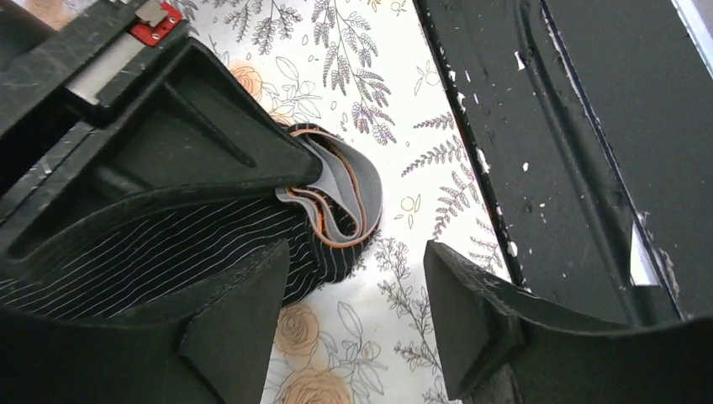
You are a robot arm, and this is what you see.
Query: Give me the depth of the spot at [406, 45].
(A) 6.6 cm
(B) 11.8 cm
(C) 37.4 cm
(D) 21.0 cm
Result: D
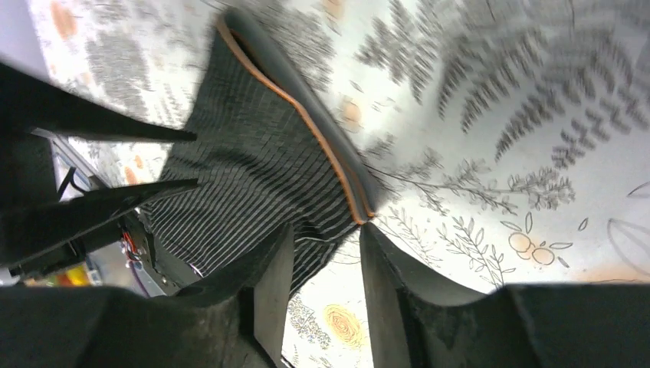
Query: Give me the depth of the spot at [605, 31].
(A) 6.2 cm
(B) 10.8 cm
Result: B
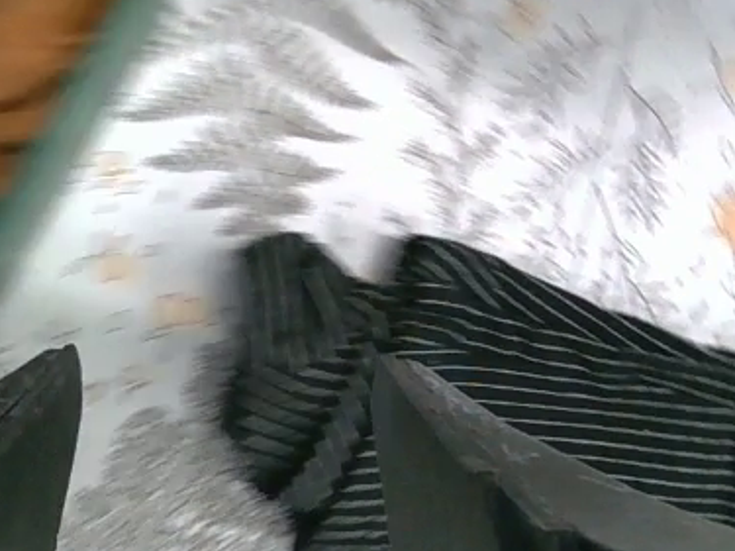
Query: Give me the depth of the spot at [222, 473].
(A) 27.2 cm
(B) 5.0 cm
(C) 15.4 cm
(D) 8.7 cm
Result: A
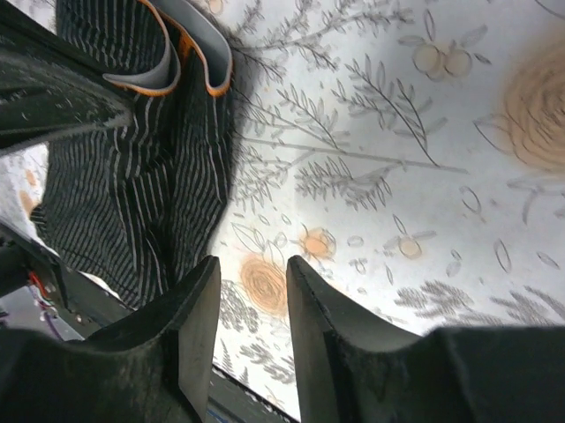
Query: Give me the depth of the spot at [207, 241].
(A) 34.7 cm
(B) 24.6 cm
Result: B
